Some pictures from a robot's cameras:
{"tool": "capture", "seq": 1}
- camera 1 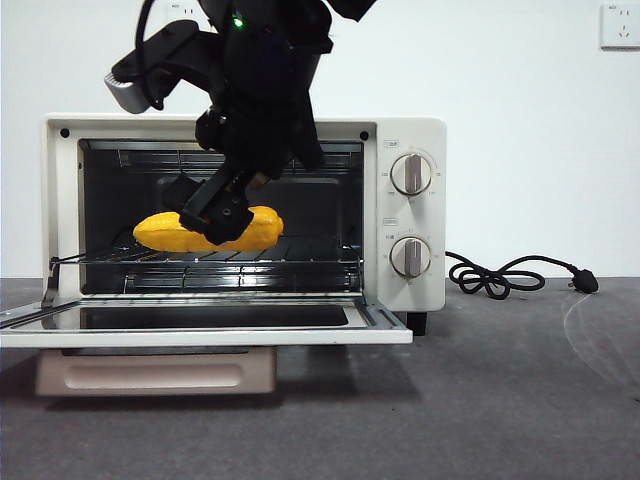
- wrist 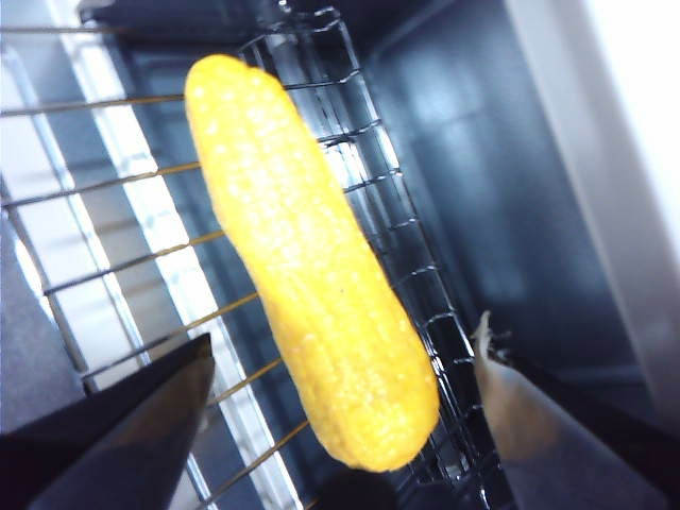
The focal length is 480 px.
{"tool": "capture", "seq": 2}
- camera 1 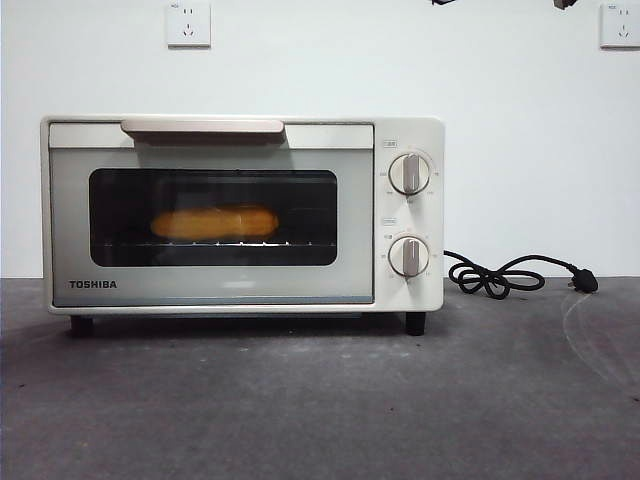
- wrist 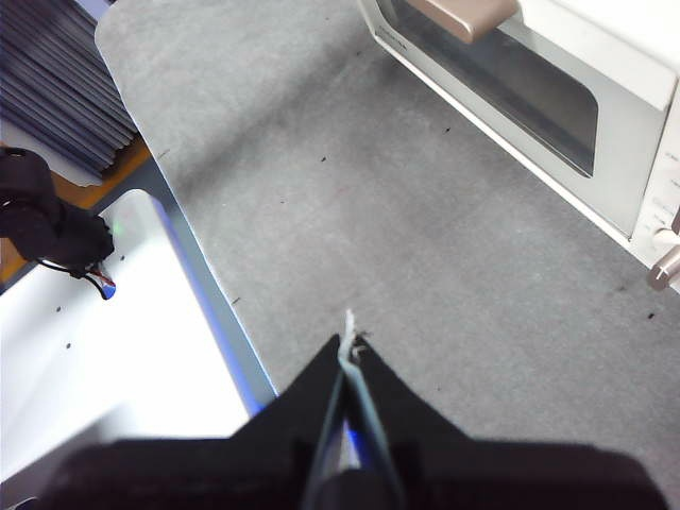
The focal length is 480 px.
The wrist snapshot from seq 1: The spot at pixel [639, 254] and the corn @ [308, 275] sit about 81 millimeters from each other.
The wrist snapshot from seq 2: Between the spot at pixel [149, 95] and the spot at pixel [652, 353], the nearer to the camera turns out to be the spot at pixel [652, 353].
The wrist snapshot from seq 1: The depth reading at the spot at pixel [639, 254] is 88 millimeters.
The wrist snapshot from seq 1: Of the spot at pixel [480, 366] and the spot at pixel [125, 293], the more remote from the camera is the spot at pixel [125, 293].
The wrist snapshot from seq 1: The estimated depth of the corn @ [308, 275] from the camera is 137 millimeters.
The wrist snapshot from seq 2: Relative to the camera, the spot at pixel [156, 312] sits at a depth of 474 millimeters.
